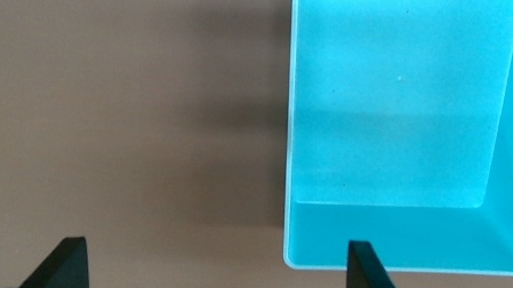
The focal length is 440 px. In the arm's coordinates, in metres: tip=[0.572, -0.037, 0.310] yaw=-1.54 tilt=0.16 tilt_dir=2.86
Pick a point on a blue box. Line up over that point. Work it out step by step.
Blue box: pixel (447, 25)
Where the gripper would land: (252, 67)
Gap right in the picture ≈ 0.197 m
Gap up in the picture ≈ 0.042 m
Picture right, in the arm's axes = (cos(yaw), sin(yaw)) = (cos(-1.54), sin(-1.54)) = (0.031, -1.000)
Picture up, in the arm's axes = (-sin(yaw), cos(yaw)) = (1.000, 0.031)
Move = gap right · picture right + gap up · picture up = 0.197 · (0.031, -1.000) + 0.042 · (1.000, 0.031) = (0.048, -0.196) m
New position = tip + move = (0.572, -0.037) + (0.048, -0.196) = (0.620, -0.233) m
Distance to move = √(0.048² + (-0.196)²) = 0.202 m
Lined up to begin with (within 0.02 m)? 0.202 ≥ 0.02, so no
